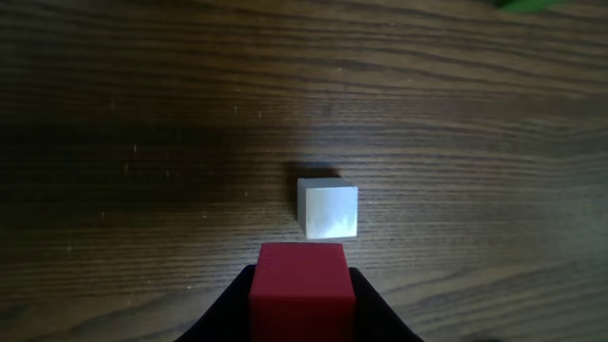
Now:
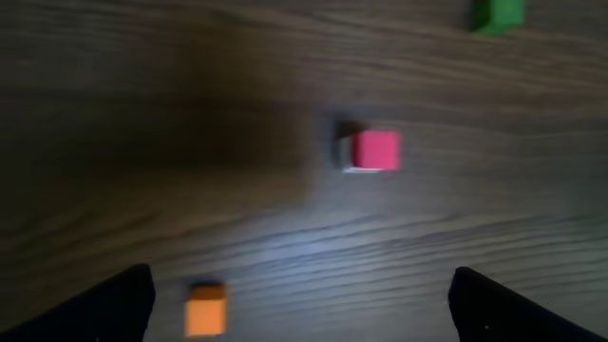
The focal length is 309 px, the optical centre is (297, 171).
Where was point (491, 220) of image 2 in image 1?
[510, 274]
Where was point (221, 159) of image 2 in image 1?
[120, 218]
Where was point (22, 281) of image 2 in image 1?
out of view
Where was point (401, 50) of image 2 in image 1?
[391, 40]
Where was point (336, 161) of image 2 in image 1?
[294, 211]
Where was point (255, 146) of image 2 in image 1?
[171, 197]
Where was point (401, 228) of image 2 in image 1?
[389, 294]
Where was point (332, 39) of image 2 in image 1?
[284, 24]
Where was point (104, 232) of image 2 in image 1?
out of view
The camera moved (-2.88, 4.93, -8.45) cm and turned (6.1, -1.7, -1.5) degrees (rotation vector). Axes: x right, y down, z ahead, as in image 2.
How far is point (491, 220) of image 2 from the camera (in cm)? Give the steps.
Same point in image 1: (510, 274)
Lens distortion: small
Corrected for the turn = (510, 274) rotated by (-6.1, 1.7, 1.5) degrees = (530, 321)
Parallax in y = 321 − 220 = 101 px
Pixels from centre = 321 − 171 = 150 px
Depth = (focal length × move down − pixels from centre × move ahead) ÷ parallax = (309 × 4.93 − 150 × (-8.45)) ÷ 101 = (1523.37 − (-1267.5)) ÷ 101 = 2790.87 ÷ 101 = 27.6 cm
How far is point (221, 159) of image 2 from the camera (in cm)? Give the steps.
Same point in image 1: (120, 218)
Lens distortion: small
Corrected for the turn = (120, 218) rotated by (-6.1, 1.7, 1.5) degrees = (127, 247)
Parallax in x = 127 − 221 = -94 px
Pixels from centre = 127 − 297 = -170 px
Depth = (focal length × move right − pixels from centre × move ahead) ÷ parallax = (309 × (-2.88) − (-170) × (-8.45)) ÷ (-94) = (-889.92 − 1436.5) ÷ (-94) = -2326.42 ÷ (-94) = 24.7 cm
